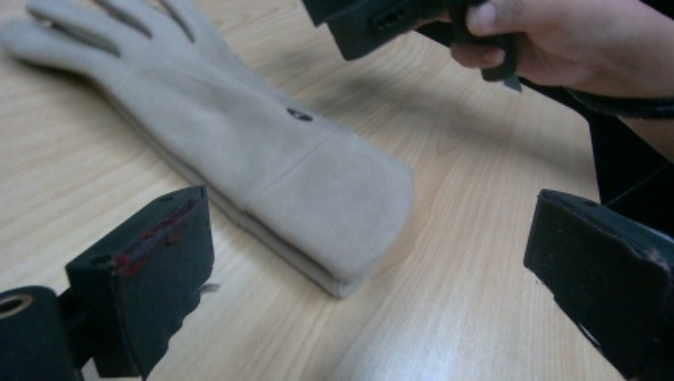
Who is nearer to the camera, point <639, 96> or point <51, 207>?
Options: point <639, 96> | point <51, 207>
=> point <51, 207>
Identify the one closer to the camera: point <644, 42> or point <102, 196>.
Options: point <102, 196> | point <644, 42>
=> point <102, 196>
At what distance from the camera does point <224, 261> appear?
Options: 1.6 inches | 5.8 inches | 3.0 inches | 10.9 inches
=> 5.8 inches
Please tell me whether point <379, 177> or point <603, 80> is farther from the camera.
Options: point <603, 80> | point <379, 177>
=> point <603, 80>
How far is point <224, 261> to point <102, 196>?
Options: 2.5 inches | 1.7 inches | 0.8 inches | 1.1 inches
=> 2.5 inches
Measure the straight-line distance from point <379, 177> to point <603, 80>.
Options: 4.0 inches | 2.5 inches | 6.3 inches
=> 6.3 inches
